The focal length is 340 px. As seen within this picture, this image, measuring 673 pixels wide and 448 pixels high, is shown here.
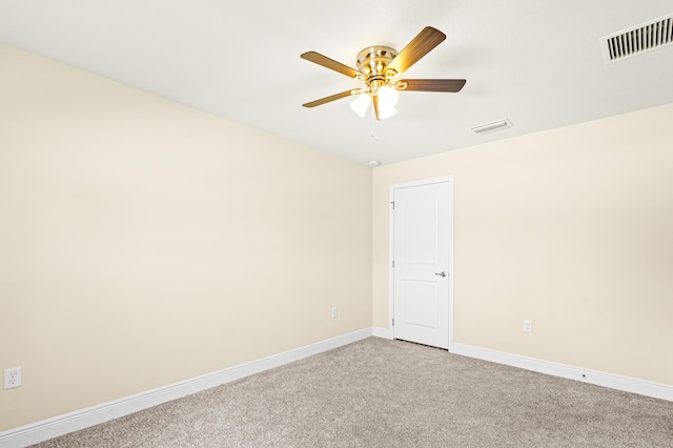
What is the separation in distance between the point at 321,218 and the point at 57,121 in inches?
102

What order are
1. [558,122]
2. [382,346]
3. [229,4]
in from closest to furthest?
[229,4]
[558,122]
[382,346]

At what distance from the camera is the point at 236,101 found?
2.83 m

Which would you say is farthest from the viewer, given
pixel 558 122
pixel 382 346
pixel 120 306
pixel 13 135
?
pixel 382 346

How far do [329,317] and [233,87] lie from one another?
2.79 meters

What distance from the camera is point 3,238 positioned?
6.72ft

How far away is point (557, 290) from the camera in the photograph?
3.33 metres

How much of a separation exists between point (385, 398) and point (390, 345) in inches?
60.0

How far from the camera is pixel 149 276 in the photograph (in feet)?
8.71

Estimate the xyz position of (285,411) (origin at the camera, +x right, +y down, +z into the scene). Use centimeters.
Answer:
(-38, 141, 254)

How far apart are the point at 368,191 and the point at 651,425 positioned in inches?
141

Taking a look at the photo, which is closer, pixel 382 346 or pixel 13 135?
pixel 13 135

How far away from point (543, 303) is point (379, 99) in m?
2.74

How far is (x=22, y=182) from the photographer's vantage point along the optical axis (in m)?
2.12

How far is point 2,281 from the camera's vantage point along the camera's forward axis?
2035 millimetres

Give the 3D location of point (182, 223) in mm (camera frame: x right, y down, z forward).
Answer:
(-1315, -4, 2873)

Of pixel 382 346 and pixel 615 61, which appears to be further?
pixel 382 346

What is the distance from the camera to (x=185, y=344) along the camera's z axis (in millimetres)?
2846

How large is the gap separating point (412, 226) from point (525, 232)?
135 centimetres

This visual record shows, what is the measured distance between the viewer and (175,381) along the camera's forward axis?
2760 mm

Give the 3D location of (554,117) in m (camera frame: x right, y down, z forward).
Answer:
(2.00, -0.98, 3.08)

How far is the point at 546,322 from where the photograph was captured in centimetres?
338

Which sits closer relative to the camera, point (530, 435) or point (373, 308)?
point (530, 435)
